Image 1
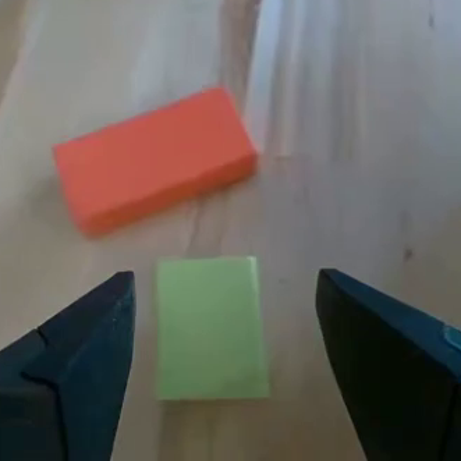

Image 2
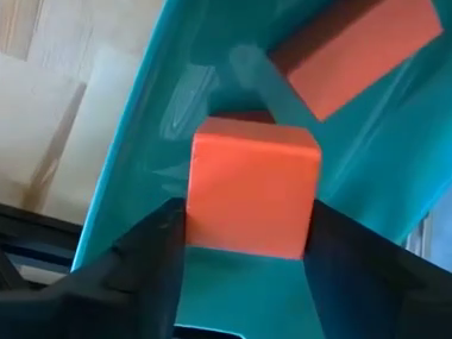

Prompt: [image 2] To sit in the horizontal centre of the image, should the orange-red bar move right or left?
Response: Left

